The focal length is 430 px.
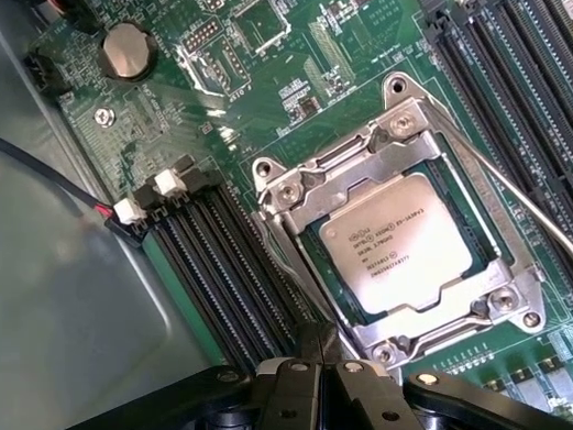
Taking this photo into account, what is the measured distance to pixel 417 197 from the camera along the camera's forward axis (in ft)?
0.482

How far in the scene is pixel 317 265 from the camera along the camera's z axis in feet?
0.537

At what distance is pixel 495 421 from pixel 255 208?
10.7 centimetres

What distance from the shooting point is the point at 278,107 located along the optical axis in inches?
6.31

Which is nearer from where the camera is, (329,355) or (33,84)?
(329,355)

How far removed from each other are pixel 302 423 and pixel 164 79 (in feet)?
0.447

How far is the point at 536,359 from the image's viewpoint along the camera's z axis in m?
0.153

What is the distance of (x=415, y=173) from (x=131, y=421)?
111 millimetres

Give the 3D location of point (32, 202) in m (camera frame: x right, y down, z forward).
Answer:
(-0.086, -0.004, 0.145)

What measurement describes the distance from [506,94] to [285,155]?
3.03 inches

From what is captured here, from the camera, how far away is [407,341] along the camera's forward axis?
6.15 inches

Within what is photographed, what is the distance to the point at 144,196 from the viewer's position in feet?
0.512

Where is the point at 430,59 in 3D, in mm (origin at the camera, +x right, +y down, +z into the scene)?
(49, -52, 146)

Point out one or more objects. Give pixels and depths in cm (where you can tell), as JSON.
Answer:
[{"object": "socket", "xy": [296, 186], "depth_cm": 15.6}, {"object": "cpu", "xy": [404, 249], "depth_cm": 15.1}, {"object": "round silver coin battery", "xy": [128, 51], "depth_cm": 16.4}, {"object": "thin wire lever", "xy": [563, 239]}]

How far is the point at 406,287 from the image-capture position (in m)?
0.152

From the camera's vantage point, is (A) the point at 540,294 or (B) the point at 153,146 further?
(B) the point at 153,146

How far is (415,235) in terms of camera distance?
0.149m

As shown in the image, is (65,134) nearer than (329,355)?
No
